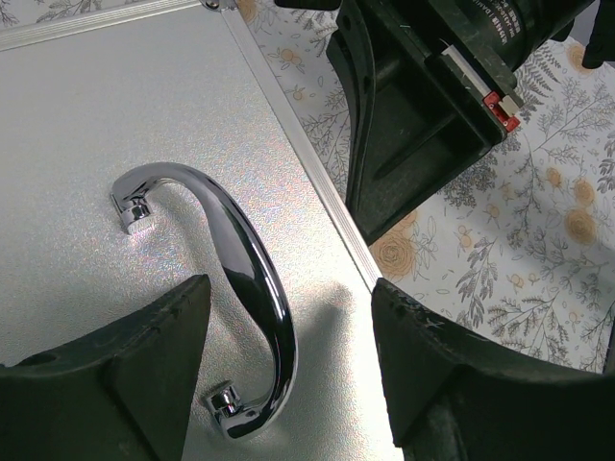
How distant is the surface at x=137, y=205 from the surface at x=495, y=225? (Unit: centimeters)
Close to 35 centimeters.
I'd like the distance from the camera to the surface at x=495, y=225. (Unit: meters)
Estimated at 0.40 meters.
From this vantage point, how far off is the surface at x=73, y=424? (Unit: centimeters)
It's about 6 centimeters away.
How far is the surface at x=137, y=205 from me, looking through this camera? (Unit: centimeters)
Roughly 16 centimeters from the viewpoint.
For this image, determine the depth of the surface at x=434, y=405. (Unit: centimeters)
Roughly 8 centimeters.
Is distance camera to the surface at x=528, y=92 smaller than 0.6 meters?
Yes.
